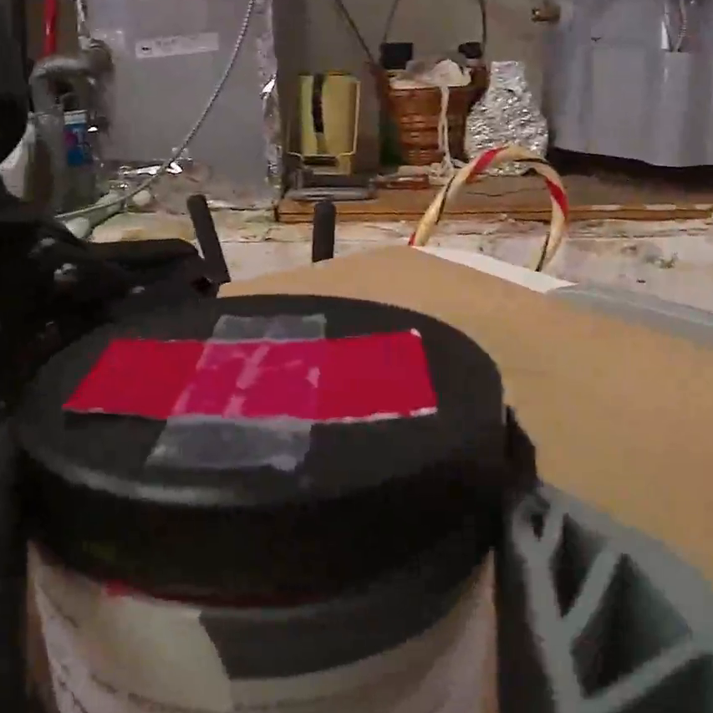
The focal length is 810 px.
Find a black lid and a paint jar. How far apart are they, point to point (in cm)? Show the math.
Black lid: pixel (382, 493), depth ≈ 9.1 cm
Paint jar: pixel (263, 481), depth ≈ 9.2 cm
Offset in the image plane ≈ 1.4 cm
Depth offset = 9.2 - 9.1 = 0.1 cm
Total distance = sqrt(offset in the image plane^2 + depth offset^2) = sqrt(1.4^2 + 0.1^2) = 1.4 cm
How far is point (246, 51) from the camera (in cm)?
142.1
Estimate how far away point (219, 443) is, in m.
0.100
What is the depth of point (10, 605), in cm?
8.7
